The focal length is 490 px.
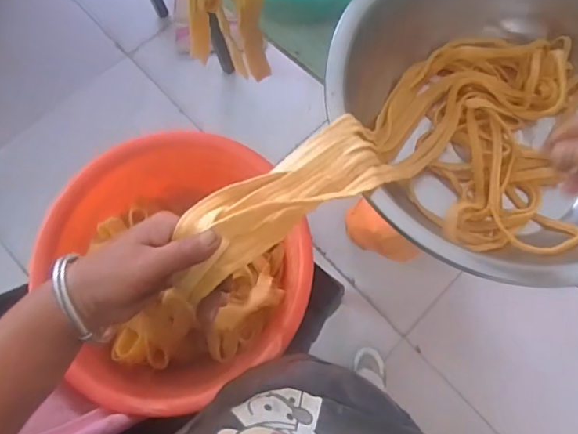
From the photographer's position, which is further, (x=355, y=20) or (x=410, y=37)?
(x=410, y=37)

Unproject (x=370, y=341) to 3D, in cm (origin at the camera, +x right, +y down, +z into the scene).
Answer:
(21.8, 31.8, 130.0)

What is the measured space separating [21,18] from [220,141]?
3.791 ft

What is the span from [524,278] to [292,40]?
48.0 centimetres

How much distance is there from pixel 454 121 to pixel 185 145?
48.5cm

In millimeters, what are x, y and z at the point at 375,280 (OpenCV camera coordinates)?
(237, 167, 1329)

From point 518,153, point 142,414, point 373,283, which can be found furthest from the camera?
point 373,283

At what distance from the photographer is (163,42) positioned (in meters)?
1.544

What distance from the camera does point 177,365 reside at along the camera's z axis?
0.864 metres

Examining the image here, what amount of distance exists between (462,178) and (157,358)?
0.537 metres

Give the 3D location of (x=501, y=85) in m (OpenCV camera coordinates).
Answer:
(0.312, -0.193, 0.674)

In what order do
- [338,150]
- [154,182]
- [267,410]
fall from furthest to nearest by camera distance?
[154,182] → [338,150] → [267,410]

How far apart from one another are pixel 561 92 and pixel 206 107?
1.053 meters

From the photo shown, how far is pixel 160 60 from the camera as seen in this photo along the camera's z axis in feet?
5.064

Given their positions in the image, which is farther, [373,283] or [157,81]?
[157,81]

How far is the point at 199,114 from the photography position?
148.1 cm

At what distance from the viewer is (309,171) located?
50.5 centimetres

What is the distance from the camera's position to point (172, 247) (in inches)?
14.63

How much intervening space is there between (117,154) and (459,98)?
0.570 metres

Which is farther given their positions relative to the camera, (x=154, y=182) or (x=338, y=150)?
(x=154, y=182)

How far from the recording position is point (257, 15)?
0.636m

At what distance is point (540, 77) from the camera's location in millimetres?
658

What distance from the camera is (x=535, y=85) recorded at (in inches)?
25.76
